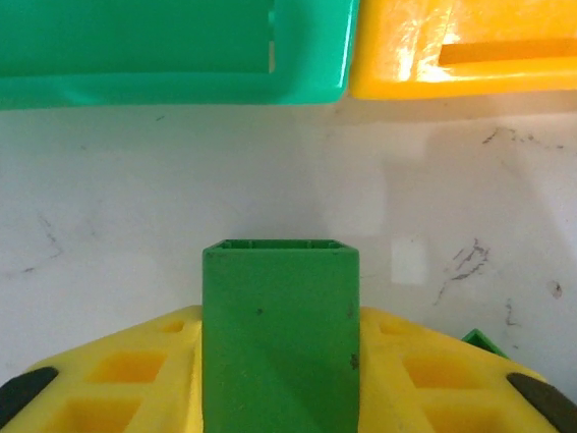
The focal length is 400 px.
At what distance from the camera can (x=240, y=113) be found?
11.3cm

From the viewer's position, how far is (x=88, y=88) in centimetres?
8.1

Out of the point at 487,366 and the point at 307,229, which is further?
the point at 307,229

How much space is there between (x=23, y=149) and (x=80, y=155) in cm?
1.6

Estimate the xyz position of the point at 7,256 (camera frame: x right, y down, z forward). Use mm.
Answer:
(-79, 11, 109)

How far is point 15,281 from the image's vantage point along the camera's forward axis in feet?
0.358

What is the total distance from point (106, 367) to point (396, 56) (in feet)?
0.260

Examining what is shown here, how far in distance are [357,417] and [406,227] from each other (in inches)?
2.14

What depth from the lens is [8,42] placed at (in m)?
0.074

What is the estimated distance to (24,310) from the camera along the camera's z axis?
0.109m

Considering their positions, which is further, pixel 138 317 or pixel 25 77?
pixel 138 317

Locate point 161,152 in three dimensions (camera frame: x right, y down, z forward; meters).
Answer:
(-0.036, -0.018, 0.111)

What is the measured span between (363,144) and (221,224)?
47mm

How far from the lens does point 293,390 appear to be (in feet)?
0.263

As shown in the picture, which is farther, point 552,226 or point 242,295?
point 552,226

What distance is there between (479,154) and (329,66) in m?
0.060

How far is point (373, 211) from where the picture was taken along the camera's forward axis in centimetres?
11.5

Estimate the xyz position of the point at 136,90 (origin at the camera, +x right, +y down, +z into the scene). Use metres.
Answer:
(-0.032, -0.026, 0.081)

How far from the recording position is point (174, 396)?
0.064m

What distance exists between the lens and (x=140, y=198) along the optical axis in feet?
0.364

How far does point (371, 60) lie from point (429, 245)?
2.34 inches
